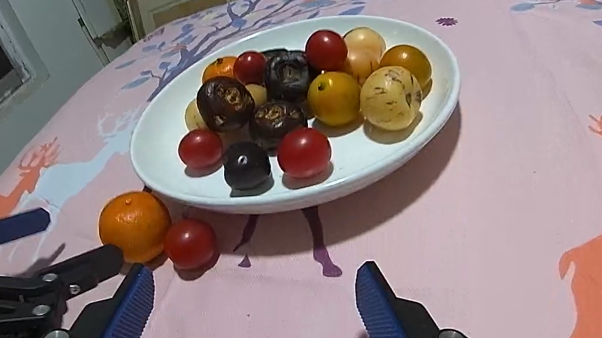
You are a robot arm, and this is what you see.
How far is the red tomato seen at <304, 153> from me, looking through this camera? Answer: Around 20.1 cm
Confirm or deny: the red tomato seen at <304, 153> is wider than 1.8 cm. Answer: Yes
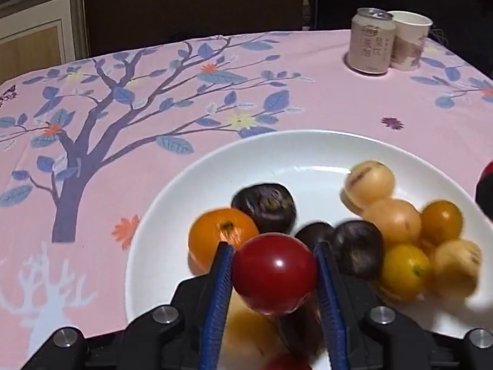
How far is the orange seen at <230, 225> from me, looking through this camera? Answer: Around 19.5 cm
